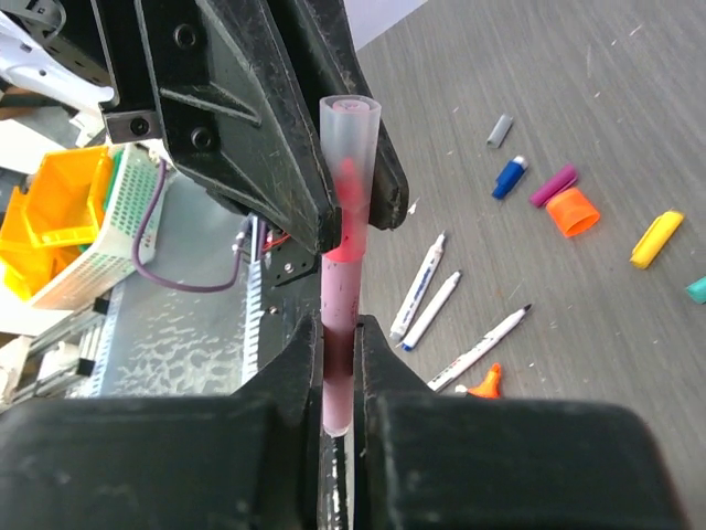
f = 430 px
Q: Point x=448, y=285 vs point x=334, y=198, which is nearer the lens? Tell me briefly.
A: Between point x=448, y=285 and point x=334, y=198, the one more in the foreground is point x=334, y=198.
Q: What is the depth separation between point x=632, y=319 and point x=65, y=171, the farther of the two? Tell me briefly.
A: Subtracting the depth of point x=632, y=319 from that of point x=65, y=171 gives 50.6 cm.
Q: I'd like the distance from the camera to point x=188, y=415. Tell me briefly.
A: The range from the camera to point x=188, y=415 is 3.3 cm.
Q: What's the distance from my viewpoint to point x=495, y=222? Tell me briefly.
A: The estimated depth of point x=495, y=222 from the camera is 38.1 cm.
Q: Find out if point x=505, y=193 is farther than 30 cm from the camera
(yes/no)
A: yes
